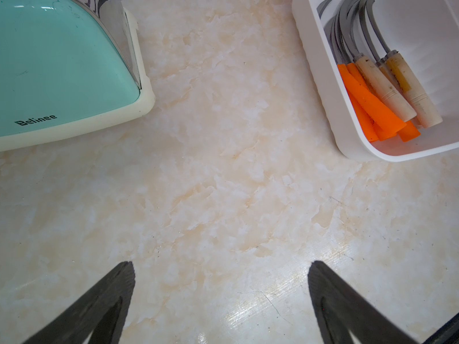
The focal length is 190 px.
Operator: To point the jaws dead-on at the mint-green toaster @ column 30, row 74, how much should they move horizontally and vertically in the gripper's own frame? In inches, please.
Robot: 7.0 left, 3.0 up
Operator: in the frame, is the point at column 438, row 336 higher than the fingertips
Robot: no
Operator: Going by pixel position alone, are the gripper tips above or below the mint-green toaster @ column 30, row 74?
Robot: below
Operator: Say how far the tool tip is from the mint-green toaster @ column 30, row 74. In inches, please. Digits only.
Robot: 9.3
